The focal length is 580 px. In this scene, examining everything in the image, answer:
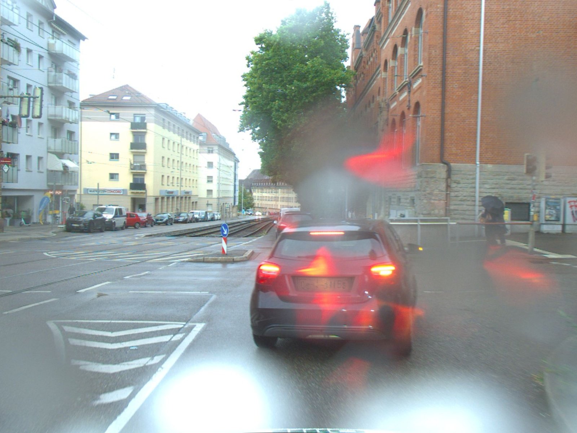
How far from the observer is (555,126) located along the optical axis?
25.2m

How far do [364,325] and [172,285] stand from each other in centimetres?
732

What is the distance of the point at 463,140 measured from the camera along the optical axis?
82.8 ft

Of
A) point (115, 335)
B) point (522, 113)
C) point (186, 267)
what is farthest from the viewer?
point (522, 113)

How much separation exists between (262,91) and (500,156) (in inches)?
1322

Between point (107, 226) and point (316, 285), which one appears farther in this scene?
point (107, 226)

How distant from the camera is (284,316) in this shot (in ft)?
19.6

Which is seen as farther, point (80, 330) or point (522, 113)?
point (522, 113)

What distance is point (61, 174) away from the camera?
50213 mm

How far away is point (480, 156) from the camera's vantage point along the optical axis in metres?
25.2

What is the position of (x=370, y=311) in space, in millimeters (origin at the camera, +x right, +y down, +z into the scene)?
(803, 883, 5699)

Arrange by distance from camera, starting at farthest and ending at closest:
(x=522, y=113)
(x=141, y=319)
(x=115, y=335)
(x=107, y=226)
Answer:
1. (x=107, y=226)
2. (x=522, y=113)
3. (x=141, y=319)
4. (x=115, y=335)

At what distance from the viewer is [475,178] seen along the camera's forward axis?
82.8ft

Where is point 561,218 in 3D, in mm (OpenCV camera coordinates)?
(11560, 76, 24691)

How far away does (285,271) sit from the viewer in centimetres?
601

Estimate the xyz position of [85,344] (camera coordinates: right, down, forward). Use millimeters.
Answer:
(-2391, 1435, 6874)

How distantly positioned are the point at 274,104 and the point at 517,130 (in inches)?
1108

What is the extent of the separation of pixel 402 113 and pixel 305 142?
75.8ft

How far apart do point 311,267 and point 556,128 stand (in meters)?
22.8

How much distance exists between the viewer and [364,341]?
5690 mm

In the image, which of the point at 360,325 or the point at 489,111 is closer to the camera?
the point at 360,325

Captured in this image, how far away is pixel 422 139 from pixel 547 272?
529 inches

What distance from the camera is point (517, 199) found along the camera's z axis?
82.8 feet
